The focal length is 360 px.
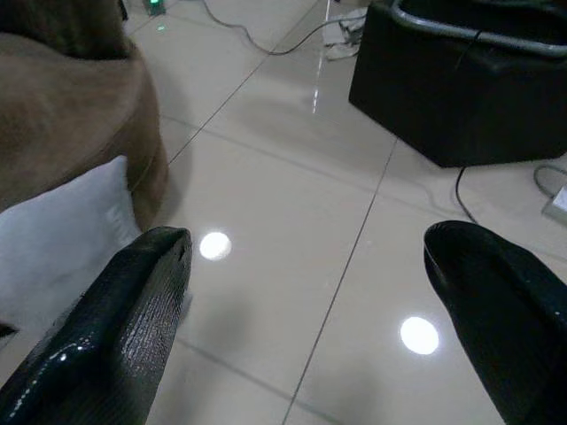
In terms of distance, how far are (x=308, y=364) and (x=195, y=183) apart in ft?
1.74

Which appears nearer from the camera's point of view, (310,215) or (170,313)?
(170,313)

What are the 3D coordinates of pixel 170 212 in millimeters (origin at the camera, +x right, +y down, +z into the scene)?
(-278, 9, 911)

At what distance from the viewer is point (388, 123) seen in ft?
3.60

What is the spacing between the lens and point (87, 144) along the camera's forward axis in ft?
1.88

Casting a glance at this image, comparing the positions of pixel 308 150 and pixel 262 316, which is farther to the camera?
pixel 308 150

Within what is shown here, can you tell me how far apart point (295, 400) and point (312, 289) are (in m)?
0.23

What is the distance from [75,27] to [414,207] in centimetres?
82.3

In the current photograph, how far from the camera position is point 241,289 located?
80.3cm

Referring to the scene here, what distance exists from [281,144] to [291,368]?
61.2 centimetres

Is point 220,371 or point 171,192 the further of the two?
point 171,192

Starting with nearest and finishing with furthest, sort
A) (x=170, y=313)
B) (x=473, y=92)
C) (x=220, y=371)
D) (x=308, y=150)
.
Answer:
(x=170, y=313), (x=220, y=371), (x=473, y=92), (x=308, y=150)

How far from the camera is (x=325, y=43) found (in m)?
1.39

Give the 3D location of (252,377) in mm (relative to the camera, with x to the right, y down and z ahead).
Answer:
(-56, 324, 698)

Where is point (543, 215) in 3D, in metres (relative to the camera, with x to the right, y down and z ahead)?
(0.677, 0.016, 0.933)

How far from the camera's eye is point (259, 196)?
3.100 ft

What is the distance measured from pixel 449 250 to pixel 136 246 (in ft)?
0.24

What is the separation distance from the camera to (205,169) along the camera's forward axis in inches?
39.20

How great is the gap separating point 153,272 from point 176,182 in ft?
3.06

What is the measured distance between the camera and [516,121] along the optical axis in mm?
909

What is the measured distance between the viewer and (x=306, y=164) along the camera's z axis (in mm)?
1016

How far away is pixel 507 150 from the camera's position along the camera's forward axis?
3.283 ft

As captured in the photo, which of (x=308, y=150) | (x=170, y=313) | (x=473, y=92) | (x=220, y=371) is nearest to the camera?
(x=170, y=313)
